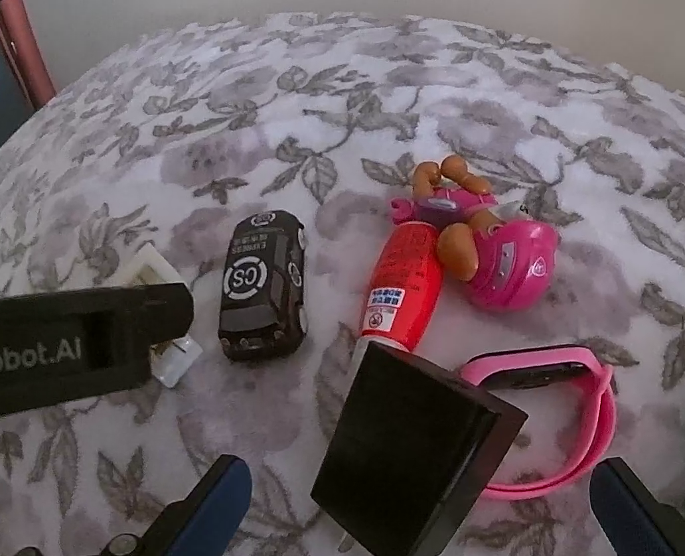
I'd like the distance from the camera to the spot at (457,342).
14.4 centimetres from the camera.
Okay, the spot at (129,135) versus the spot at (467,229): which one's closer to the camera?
The spot at (467,229) is in front.
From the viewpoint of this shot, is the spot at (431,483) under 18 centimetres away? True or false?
true
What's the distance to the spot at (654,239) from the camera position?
Looks like 15.4 centimetres.
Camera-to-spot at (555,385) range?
It's 12.7 centimetres away.
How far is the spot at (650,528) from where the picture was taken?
The spot at (650,528) sits about 5.4 centimetres away.
